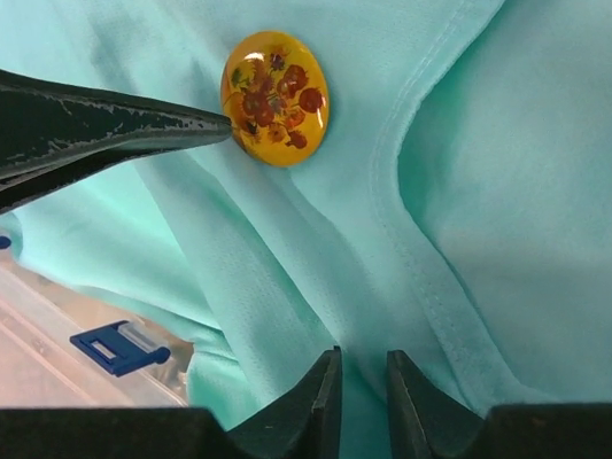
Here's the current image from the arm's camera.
**Question:** depth of the spot at x=210, y=100
In cm, please. Round it. Number only.
**Answer:** 19

**Question:** depth of the spot at x=195, y=85
In cm, please. Round it. Number only.
**Answer:** 19

**Question:** depth of the spot at x=190, y=154
In cm, please. Round it. Number only.
**Answer:** 19

